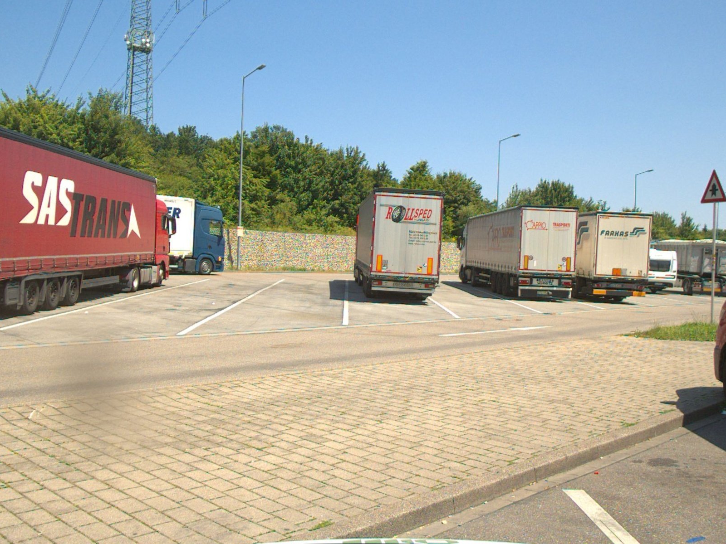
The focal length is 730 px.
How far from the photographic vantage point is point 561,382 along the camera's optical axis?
9.18 m

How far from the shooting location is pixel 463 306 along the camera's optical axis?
26.8 m

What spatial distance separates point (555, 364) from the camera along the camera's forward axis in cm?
1068

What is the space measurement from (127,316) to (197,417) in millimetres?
12640

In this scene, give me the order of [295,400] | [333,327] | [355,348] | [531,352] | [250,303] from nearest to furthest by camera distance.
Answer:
[295,400] → [531,352] → [355,348] → [333,327] → [250,303]

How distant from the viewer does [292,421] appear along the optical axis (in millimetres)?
6647

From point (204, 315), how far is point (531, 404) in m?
13.4

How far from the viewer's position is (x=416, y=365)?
10129 mm

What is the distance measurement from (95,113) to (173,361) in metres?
37.4

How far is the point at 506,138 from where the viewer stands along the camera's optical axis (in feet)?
225

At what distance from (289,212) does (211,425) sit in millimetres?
49500

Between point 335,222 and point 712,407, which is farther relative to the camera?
point 335,222

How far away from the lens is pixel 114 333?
594 inches

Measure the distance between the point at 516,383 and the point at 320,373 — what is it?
2.42 m

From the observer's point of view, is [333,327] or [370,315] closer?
[333,327]

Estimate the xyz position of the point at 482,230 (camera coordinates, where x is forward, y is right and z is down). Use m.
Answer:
(41.06, 6.67, -2.20)

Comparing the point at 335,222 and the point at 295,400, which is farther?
the point at 335,222

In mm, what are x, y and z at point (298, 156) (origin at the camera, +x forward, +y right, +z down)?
(57713, -5054, -8663)

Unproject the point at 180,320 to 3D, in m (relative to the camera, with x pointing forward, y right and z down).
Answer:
(18.10, -4.51, 1.14)

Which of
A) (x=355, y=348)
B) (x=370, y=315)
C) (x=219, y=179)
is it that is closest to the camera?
(x=355, y=348)

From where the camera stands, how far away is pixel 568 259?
1266 inches

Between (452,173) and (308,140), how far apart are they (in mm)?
19514

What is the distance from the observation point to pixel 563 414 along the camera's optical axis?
23.6 ft
